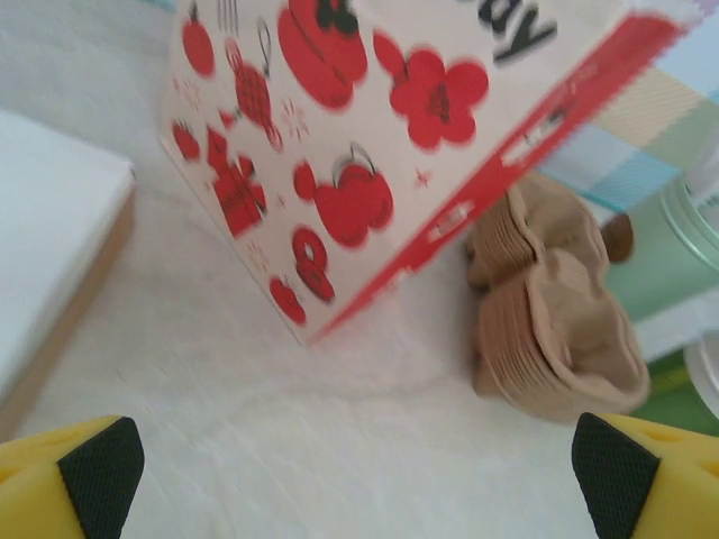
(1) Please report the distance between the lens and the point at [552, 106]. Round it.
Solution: 17cm
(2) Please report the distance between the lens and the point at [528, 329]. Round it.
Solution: 30cm
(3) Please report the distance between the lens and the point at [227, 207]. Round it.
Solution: 32cm
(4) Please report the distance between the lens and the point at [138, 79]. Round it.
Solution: 38cm
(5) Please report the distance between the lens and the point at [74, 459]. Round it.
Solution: 7cm
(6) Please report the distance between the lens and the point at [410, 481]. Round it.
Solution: 30cm
